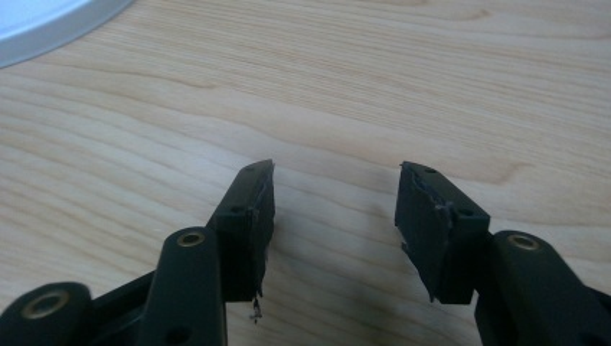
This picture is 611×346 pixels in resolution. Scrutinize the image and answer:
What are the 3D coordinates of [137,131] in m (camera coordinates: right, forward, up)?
(-0.077, 0.144, 0.019)

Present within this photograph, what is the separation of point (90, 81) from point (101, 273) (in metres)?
0.099

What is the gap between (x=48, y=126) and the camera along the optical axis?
0.475 feet

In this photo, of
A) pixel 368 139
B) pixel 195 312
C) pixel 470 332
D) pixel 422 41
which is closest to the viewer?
pixel 195 312

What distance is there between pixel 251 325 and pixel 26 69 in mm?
171

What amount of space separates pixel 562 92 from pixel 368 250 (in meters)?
0.133

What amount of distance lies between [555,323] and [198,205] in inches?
4.54

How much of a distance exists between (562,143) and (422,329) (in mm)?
109

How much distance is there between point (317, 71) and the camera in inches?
6.40

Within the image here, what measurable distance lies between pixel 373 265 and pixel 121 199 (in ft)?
0.345

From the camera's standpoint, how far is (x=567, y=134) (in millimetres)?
146

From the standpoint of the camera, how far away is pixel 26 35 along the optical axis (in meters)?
0.152

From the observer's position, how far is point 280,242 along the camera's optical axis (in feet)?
0.401

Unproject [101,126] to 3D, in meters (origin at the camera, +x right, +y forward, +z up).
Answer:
(-0.095, 0.145, 0.022)

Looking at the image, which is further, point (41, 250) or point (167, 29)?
point (167, 29)

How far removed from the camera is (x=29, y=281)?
11.6 centimetres

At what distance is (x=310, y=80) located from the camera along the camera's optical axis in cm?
16.0

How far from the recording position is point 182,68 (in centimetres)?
16.2

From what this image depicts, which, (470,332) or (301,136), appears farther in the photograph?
(301,136)

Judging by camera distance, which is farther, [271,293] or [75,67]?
[75,67]

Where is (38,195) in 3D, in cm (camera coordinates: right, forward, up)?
(-11.1, 13.0, -0.9)

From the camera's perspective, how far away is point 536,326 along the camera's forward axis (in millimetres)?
49

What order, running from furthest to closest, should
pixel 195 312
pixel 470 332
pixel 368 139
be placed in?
pixel 368 139 → pixel 470 332 → pixel 195 312
